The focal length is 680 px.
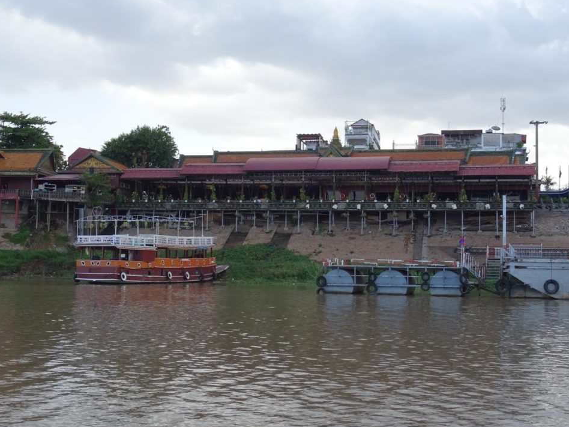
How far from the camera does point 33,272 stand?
5863cm

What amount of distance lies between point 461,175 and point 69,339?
52.3m

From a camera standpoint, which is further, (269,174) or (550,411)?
(269,174)

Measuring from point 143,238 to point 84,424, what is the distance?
38.0 meters

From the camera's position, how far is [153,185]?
79.9 m

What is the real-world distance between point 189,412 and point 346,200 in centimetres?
5660

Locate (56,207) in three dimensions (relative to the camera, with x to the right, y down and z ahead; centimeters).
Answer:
(-2440, -64, 7292)

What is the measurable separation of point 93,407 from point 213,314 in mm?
16863

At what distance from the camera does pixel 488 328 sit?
2956cm

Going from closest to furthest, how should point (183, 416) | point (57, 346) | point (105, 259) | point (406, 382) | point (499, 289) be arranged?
point (183, 416)
point (406, 382)
point (57, 346)
point (499, 289)
point (105, 259)

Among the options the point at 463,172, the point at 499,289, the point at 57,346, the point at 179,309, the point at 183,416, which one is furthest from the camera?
the point at 463,172

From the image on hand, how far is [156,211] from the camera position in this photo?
241 feet

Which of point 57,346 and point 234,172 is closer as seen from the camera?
point 57,346

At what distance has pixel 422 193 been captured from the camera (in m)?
72.4

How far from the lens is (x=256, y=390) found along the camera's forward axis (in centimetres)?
1754

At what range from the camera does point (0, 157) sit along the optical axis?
245 ft

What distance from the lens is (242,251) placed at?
205 ft

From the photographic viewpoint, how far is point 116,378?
18.5 meters

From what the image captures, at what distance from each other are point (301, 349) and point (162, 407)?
841 centimetres

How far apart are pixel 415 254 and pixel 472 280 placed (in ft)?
49.7

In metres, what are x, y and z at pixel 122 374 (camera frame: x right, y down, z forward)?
(-4.54, 4.50, 19.02)

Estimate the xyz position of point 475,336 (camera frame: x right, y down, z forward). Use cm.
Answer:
(760, 488, 2714)

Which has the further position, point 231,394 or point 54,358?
point 54,358
